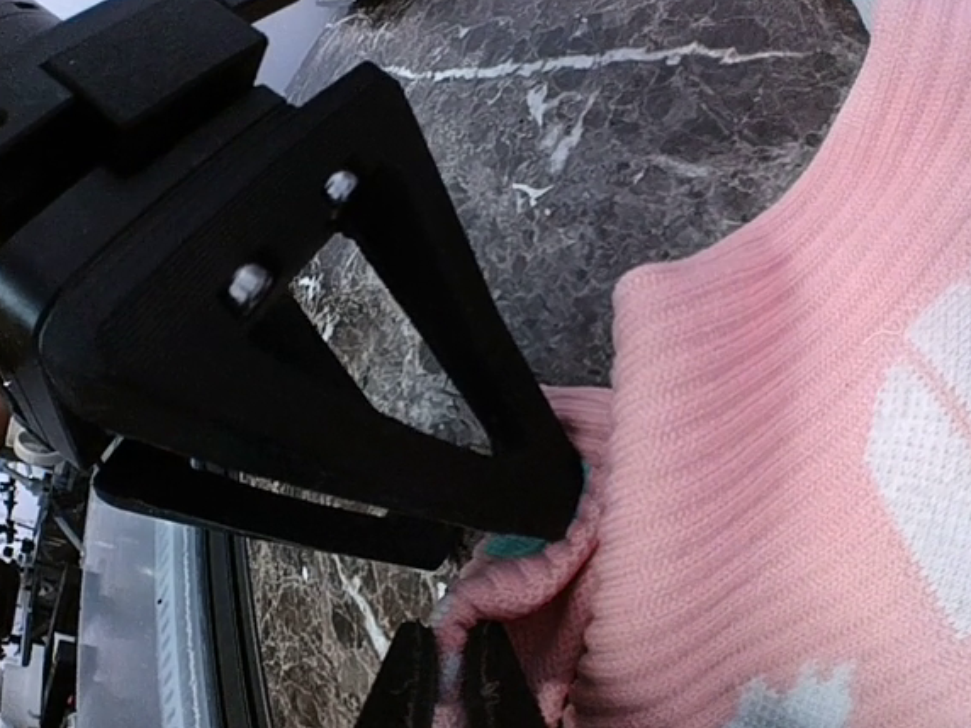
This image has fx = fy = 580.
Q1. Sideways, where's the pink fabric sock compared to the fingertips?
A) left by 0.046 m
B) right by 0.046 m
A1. B

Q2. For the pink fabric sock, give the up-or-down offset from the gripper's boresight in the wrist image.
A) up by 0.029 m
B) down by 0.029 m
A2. A

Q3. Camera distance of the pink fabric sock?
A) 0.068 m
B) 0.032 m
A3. A

